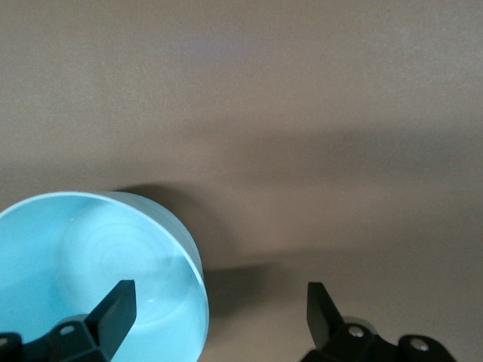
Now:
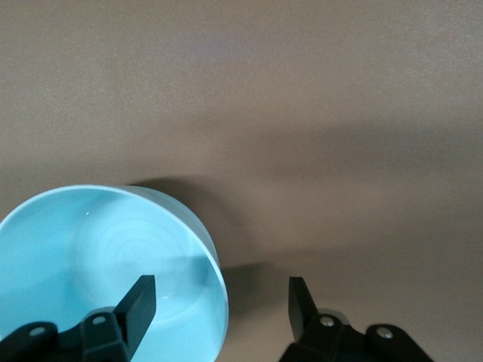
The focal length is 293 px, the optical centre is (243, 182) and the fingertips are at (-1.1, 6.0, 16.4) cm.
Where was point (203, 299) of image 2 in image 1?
[188, 302]
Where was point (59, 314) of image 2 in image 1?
[40, 313]
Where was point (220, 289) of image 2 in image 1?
[202, 292]
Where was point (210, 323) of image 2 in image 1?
[195, 325]
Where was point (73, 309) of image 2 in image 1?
[54, 309]
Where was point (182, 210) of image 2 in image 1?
[167, 215]
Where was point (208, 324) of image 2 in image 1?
[193, 326]
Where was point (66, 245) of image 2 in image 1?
[52, 248]
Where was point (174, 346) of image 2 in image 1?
[158, 348]
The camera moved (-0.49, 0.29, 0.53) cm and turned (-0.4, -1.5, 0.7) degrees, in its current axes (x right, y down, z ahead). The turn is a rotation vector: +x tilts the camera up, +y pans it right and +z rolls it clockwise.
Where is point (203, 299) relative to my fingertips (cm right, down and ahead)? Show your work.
Same point in image 1: (188, 302)
Lens distortion: small
Without the rotation = (188, 302) rotated by (0.4, 1.5, -0.7) degrees = (197, 300)
Parallax in x = 197 − 203 = -6 px, too small to triangulate
Estimated depth ≈ 17.3 cm
Right of the camera = (x − centre x) × depth / focal length = (203 − 243) × 17.3 / 293 = -2.4 cm
Down from the camera = (y − centre y) × depth / focal length = (299 − 182) × 17.3 / 293 = 6.9 cm
From the fingertips = (right, down, depth) − fingertips = (-2.4, 6.9, 17.3) − (-1.1, 6.0, 16.4) = (-1.3, 0.9, 0.9) cm
Between the fingers? maybe
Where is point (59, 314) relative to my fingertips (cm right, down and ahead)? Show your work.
Same point in image 1: (40, 313)
Lens distortion: small
Without the rotation = (40, 313) rotated by (0.4, 1.5, -0.7) degrees = (53, 311)
Parallax in x = 53 − 59 = -6 px, too small to triangulate
Estimated depth ≈ 16.7 cm
Right of the camera = (x − centre x) × depth / focal length = (59 − 243) × 16.7 / 293 = -10.5 cm
Down from the camera = (y − centre y) × depth / focal length = (314 − 182) × 16.7 / 293 = 7.5 cm
From the fingertips = (right, down, depth) − fingertips = (-10.5, 7.5, 16.7) − (-1.1, 6.0, 16.4) = (-9.4, 1.5, 0.3) cm
Between the fingers? no
